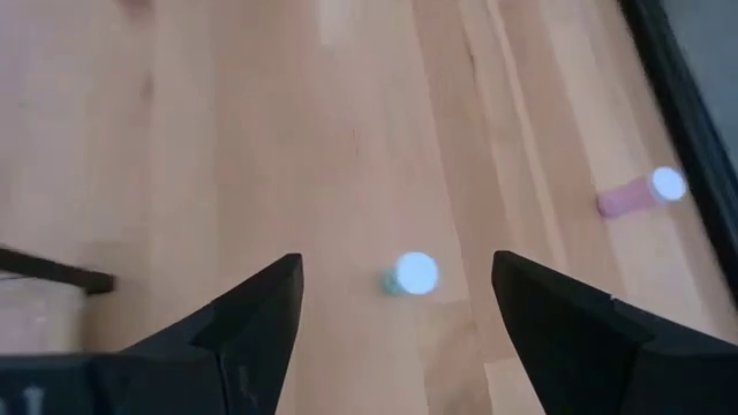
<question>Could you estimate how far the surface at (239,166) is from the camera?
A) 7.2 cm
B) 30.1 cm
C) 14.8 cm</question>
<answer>B) 30.1 cm</answer>
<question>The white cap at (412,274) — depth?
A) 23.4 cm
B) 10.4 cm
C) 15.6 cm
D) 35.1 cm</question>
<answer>A) 23.4 cm</answer>
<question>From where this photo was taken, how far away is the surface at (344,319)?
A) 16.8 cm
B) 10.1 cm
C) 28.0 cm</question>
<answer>C) 28.0 cm</answer>
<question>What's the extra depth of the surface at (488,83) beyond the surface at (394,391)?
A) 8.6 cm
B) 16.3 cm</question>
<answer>A) 8.6 cm</answer>
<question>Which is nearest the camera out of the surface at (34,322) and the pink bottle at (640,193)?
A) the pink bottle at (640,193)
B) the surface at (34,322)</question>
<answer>B) the surface at (34,322)</answer>
